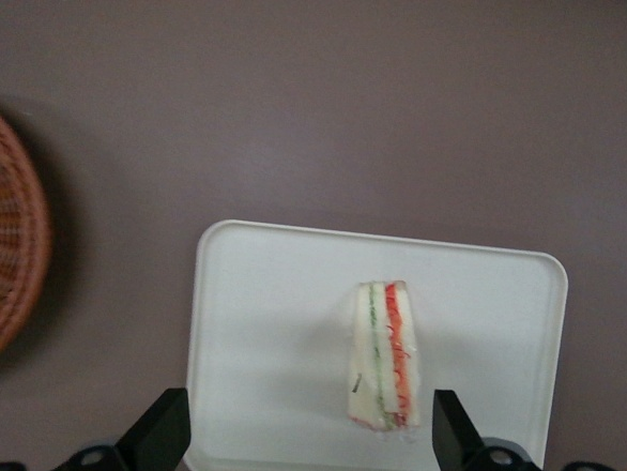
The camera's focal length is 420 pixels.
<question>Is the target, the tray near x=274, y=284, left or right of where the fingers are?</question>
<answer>Left</answer>
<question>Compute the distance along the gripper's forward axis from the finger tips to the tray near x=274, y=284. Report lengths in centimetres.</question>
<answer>25.7 centimetres</answer>
